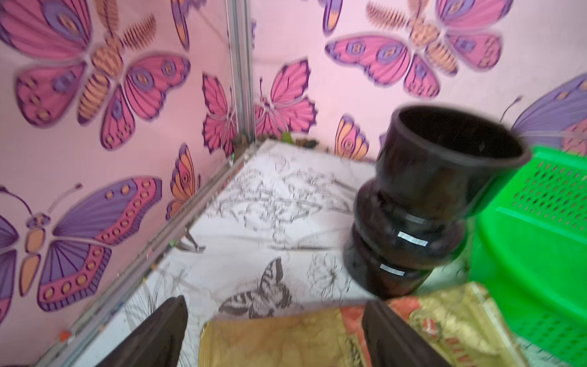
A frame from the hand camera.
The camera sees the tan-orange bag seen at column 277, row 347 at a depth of 201 millimeters.
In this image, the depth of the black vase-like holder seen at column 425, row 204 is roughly 175 millimeters.
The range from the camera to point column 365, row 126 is 457 millimeters.
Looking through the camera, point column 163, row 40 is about 286 millimeters away.
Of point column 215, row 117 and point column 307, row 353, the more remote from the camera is point column 215, row 117.
